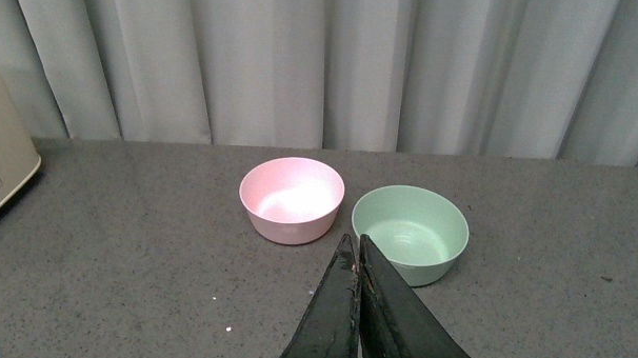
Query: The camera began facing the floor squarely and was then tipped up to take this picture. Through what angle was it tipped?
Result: 54 degrees
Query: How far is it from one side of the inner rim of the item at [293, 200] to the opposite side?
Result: 4.6 inches
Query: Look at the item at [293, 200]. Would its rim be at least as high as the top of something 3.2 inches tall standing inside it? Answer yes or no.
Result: no
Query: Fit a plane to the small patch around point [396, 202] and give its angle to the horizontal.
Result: 69 degrees
